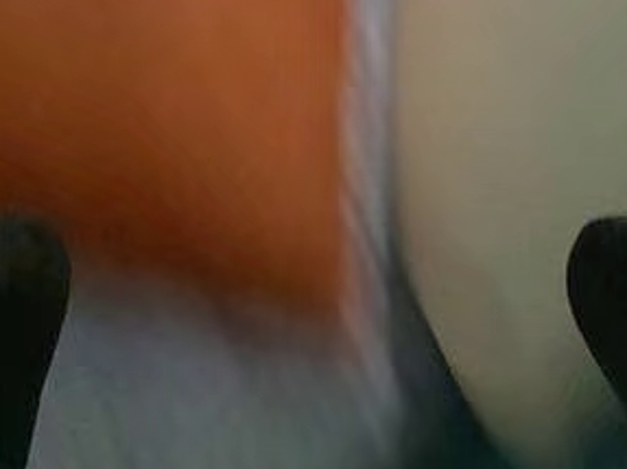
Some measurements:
I'd like the distance from the camera to point 202,413. (in cm) Round it. Number only.
37
Point 357,404 and point 36,299: which one is nearer to the camera?
point 36,299
Depth order question: does point 57,49 come after point 601,313 going away from the camera? Return a boolean.
true
Would you say point 280,49 sits under 90 centimeters away from the camera? Return a boolean.
true
Are the camera and point 140,376 separated by more than 15 centimeters? Return a boolean.
true
